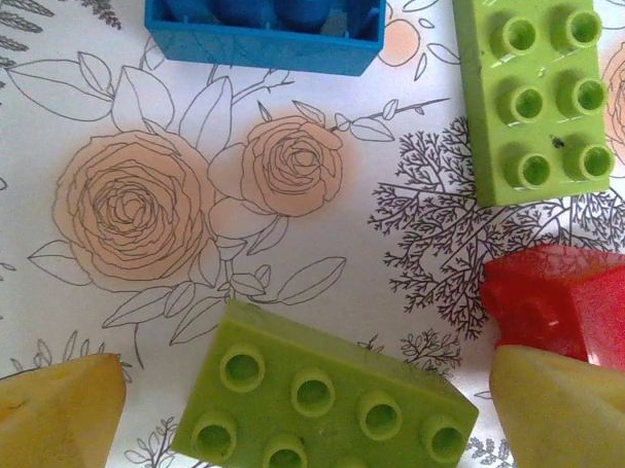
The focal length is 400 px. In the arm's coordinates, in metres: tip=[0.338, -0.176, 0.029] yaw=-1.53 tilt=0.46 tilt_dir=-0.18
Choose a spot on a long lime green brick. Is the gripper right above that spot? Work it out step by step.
Long lime green brick: pixel (527, 30)
Going straight down, the gripper lands at: (306, 370)
Error right in the picture: about 0.054 m
Error up in the picture: about 0.080 m
Picture right, in the arm's axes = (cos(yaw), sin(yaw)) = (cos(-1.53), sin(-1.53)) = (0.041, -0.999)
Picture up, in the arm's axes = (-sin(yaw), cos(yaw)) = (0.999, 0.041)
Move = error right * picture right + error up * picture up = 0.054 * (0.041, -0.999) + 0.080 * (0.999, 0.041) = (0.082, -0.051) m
Target = tip + move = (0.338, -0.176) + (0.082, -0.051) = (0.420, -0.227) m
Length of the move = sqrt(0.082^2 + (-0.051)^2) = 0.097 m
Lined up (within 0.02 m)? 0.097 >= 0.02, so no
